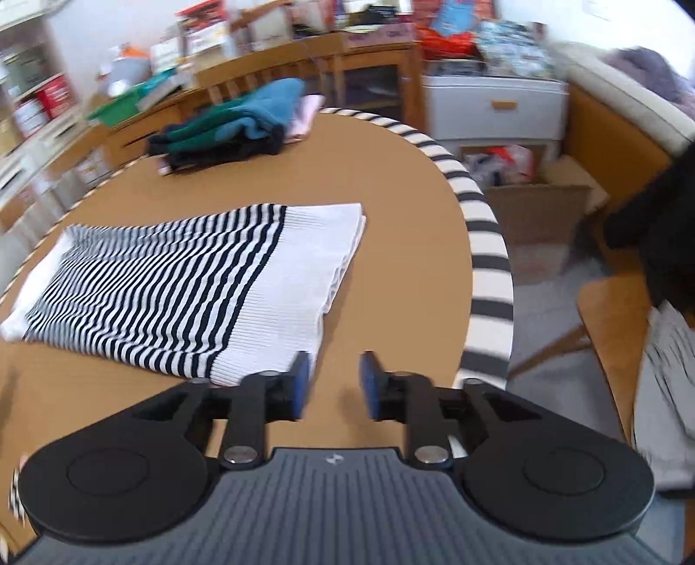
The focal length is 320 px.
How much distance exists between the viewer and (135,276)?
28.9cm

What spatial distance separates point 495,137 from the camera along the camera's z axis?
0.962 metres

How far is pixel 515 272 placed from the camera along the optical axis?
3.463 ft

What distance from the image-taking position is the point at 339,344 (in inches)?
8.61

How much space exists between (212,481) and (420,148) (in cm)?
41.4

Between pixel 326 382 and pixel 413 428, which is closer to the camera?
pixel 413 428

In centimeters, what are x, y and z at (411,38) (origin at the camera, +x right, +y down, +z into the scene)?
(19.9, -74.4, 72.6)

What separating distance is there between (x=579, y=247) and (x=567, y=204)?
49.6cm

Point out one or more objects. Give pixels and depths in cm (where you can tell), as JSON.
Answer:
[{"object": "cluttered sideboard", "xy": [304, 56], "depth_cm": 73.9}, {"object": "round wooden table", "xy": [404, 226], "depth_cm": 28.5}, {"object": "striped band", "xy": [486, 269]}]

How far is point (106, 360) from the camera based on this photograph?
231mm

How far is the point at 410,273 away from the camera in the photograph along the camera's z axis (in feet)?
0.815

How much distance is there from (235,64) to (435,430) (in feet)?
3.362

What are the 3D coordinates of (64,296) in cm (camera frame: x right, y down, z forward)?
(-34.0, 0.5, 28.6)

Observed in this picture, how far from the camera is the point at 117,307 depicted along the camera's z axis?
0.866 ft

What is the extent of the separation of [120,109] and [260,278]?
3.823ft

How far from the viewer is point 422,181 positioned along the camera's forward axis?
0.328m

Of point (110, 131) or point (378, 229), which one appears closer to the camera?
point (378, 229)

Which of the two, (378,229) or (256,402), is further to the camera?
(378,229)
